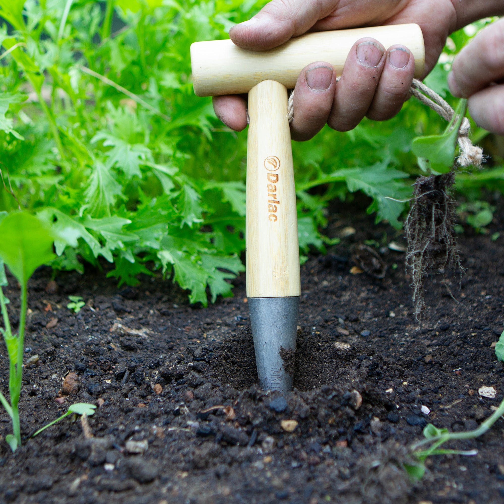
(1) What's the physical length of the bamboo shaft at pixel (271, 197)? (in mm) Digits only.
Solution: 118
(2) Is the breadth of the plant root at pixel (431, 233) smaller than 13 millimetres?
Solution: No
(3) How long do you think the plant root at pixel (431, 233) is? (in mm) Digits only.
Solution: 84
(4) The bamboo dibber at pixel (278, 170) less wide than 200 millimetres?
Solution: Yes
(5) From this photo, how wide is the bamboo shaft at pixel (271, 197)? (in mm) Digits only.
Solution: 26
